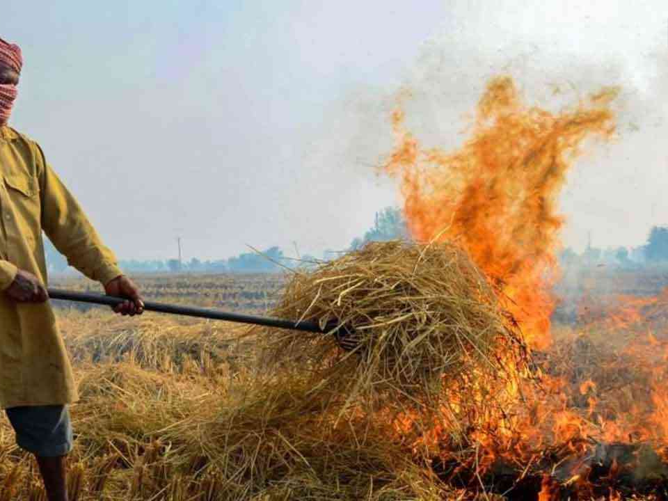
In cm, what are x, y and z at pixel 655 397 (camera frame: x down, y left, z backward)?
(118, -258, -534)

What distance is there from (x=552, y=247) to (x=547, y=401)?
1.30m

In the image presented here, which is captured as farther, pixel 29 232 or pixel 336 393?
pixel 336 393

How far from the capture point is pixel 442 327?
3581 millimetres

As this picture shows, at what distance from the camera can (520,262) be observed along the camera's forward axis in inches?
208

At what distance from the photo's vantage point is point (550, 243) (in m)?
5.51

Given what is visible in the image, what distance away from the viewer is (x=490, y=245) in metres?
5.39

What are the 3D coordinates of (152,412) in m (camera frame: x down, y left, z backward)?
(1.21, 1.36, -4.91)

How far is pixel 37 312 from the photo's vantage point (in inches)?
119

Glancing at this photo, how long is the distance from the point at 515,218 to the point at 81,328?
5.89 meters

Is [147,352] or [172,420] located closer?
[172,420]

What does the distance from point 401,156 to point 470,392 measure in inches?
106

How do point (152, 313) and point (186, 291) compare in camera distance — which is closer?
point (152, 313)

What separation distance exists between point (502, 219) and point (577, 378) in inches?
120

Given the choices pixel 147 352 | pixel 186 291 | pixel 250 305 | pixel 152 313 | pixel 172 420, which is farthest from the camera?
pixel 186 291

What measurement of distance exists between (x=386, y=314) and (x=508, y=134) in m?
2.90

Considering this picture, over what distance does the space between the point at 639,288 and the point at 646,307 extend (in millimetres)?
12789

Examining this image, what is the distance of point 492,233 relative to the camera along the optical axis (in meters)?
5.43

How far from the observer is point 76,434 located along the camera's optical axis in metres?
4.57

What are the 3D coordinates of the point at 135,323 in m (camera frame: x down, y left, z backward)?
(0.92, 2.49, -8.23)

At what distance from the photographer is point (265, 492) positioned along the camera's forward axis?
12.0 ft

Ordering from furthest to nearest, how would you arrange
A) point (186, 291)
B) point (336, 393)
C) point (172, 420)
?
point (186, 291) > point (172, 420) > point (336, 393)

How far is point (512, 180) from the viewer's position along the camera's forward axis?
18.8 ft
